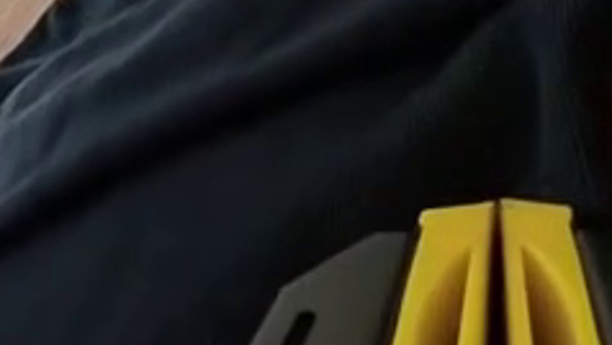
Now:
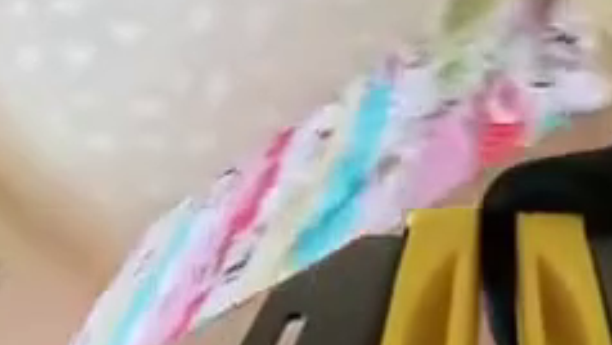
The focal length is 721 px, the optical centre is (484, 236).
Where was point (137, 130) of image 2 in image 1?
out of view
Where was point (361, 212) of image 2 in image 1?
out of view
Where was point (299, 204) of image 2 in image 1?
out of view
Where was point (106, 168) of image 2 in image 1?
out of view
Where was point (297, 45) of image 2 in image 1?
out of view
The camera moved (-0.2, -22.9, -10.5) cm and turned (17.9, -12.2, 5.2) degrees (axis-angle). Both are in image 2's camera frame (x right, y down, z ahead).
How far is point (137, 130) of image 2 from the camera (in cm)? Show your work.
Same point in image 1: out of view, so can't triangulate
Depth ≈ 190.1 cm
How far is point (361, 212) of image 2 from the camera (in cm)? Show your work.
Same point in image 1: out of view, so can't triangulate
Depth ≈ 111.1 cm
